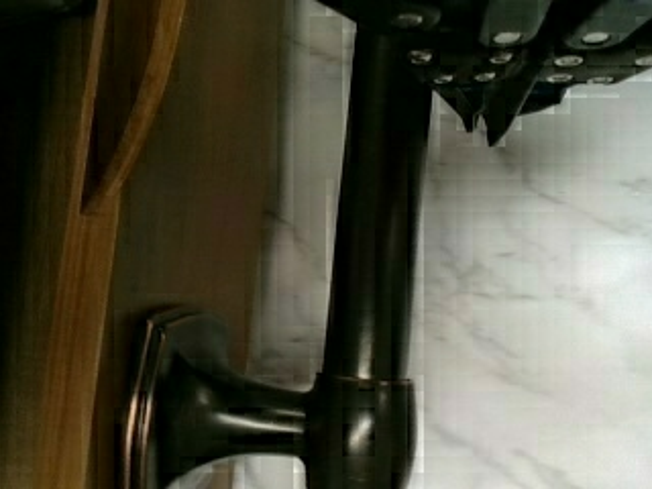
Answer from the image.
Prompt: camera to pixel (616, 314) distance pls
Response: 0.217 meters, roughly.

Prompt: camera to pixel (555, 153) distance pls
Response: 0.227 meters, roughly.

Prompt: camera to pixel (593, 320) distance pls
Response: 0.219 meters, roughly.

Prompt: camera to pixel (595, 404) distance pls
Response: 0.215 meters, roughly.

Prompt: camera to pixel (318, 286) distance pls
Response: 0.239 meters, roughly.

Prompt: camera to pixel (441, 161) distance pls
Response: 0.235 meters, roughly.

